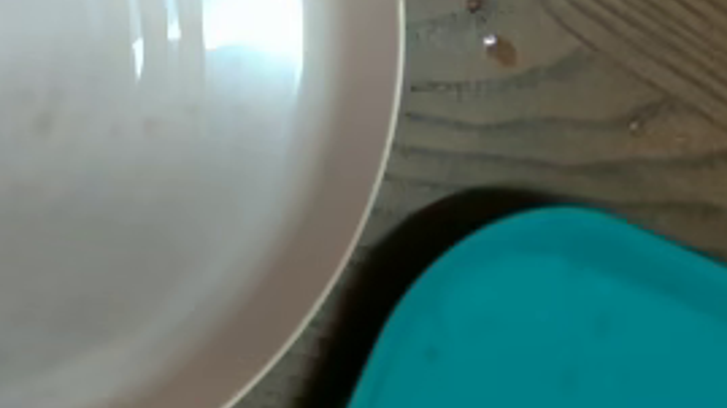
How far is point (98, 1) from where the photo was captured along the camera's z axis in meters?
0.183

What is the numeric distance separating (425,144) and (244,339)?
0.212 feet

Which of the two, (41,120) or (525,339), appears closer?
(41,120)

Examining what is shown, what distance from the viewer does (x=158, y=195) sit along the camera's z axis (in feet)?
0.641

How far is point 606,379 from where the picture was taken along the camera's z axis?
0.815 ft

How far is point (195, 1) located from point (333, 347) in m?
0.089

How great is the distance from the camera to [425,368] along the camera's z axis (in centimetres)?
22.8

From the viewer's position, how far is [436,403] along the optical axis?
23.1cm

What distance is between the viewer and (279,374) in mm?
218

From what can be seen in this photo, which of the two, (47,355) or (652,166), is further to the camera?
(652,166)

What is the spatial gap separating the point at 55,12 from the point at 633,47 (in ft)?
0.464

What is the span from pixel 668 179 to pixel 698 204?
0.046 ft

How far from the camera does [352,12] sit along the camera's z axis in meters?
0.187

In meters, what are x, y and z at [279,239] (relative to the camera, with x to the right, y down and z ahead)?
(-0.018, 0.008, 0.197)

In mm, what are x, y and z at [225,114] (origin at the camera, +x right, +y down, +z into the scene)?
(-29, -19, 195)

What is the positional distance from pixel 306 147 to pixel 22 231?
61 millimetres

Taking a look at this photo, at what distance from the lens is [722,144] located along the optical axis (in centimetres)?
24.6

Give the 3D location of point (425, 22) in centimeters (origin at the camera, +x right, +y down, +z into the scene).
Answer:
(1.5, -4.3, 20.9)

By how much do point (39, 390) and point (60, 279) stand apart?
2.5 cm

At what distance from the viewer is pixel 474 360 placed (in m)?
0.232

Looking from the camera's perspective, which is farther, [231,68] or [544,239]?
[544,239]
